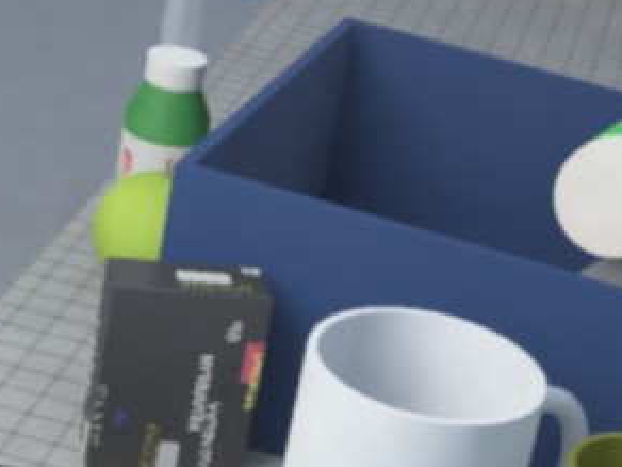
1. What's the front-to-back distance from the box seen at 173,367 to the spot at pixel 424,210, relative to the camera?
Close to 270 millimetres.
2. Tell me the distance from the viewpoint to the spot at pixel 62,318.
Approximately 996 millimetres.
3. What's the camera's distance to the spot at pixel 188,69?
Roughly 1049 millimetres from the viewpoint.
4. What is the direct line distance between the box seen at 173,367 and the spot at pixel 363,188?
approx 300 millimetres
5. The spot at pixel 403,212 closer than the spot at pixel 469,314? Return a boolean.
false
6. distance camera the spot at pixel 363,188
I'd say 1134 millimetres.
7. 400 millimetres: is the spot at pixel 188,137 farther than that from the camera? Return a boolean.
true
